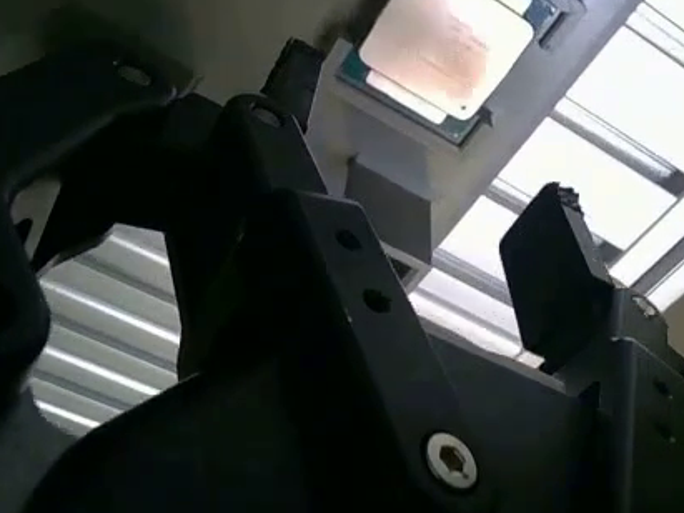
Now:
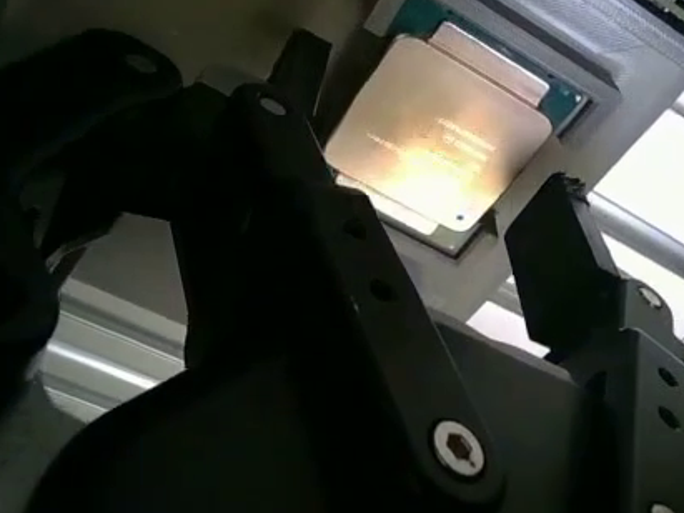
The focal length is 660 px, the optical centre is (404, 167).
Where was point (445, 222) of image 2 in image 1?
[452, 112]
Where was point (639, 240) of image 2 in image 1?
[606, 146]
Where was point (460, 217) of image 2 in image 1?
[463, 107]
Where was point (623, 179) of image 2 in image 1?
[592, 88]
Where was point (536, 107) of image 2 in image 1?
[522, 16]
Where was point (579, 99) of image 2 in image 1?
[554, 10]
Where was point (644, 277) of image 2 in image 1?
[611, 175]
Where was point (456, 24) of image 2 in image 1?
out of view
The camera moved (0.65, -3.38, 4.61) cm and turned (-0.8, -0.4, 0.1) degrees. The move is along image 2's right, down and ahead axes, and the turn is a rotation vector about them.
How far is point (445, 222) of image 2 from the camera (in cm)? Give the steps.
Same point in image 1: (452, 112)
Lens distortion: small
With the camera's turn undone = (452, 112) rotated by (0.8, 0.4, -0.1) degrees = (457, 103)
Parallax in y = 103 − 222 = -119 px
Pixels from centre = 103 − 167 = -64 px
Depth = (focal length × move down − pixels from centre × move ahead) / parallax = (660 × (-3.38) − (-64) × 4.61) / (-119) = (-2230.8 − (-295.04)) / (-119) = -1935.76 / (-119) = 16.3 cm
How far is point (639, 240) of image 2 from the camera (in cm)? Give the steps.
Same point in image 1: (606, 146)
Lens distortion: small
With the camera's turn undone = (606, 146) rotated by (0.8, 0.4, -0.1) degrees = (611, 136)
Parallax in y = 136 − 240 = -104 px
Pixels from centre = 136 − 167 = -31 px
Depth = (focal length × move down − pixels from centre × move ahead) / parallax = (660 × (-3.38) − (-31) × 4.61) / (-104) = (-2230.8 − (-142.91)) / (-104) = -2087.89 / (-104) = 20.1 cm
